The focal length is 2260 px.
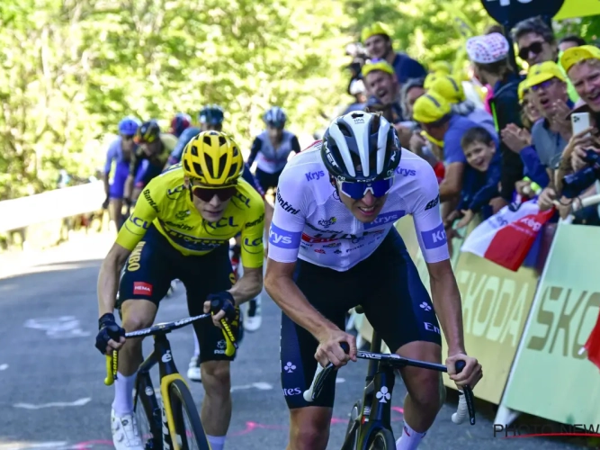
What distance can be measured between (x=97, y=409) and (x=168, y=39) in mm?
47964

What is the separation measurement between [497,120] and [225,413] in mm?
5312

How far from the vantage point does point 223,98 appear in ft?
254

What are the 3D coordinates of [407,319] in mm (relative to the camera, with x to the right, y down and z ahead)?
(470, 413, 9906)

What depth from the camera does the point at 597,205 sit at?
13978mm

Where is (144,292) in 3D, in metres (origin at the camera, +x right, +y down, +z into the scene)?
(-0.90, 0.39, 13.00)

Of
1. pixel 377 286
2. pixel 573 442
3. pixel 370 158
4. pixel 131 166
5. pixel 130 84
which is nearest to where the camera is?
pixel 370 158

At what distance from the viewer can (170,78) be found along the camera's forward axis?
68825mm

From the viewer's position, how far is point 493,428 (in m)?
14.6

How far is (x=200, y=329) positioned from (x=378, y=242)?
2.92 metres

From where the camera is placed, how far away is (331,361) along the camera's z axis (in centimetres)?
822

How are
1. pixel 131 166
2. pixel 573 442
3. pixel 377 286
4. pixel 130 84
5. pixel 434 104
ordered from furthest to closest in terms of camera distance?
1. pixel 130 84
2. pixel 131 166
3. pixel 434 104
4. pixel 573 442
5. pixel 377 286

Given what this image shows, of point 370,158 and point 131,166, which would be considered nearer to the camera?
point 370,158

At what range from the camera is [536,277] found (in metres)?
14.8

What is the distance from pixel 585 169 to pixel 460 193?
12.0 feet

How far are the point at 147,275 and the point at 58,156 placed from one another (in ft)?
133

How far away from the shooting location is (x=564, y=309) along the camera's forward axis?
45.9 feet

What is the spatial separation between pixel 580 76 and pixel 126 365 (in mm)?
3314

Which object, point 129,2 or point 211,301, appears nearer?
point 211,301

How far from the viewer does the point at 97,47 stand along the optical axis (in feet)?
180

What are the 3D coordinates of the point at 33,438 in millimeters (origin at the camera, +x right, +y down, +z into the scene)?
(-1783, 1431, 15109)

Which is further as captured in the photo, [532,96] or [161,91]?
[161,91]

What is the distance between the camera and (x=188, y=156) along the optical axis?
456 inches
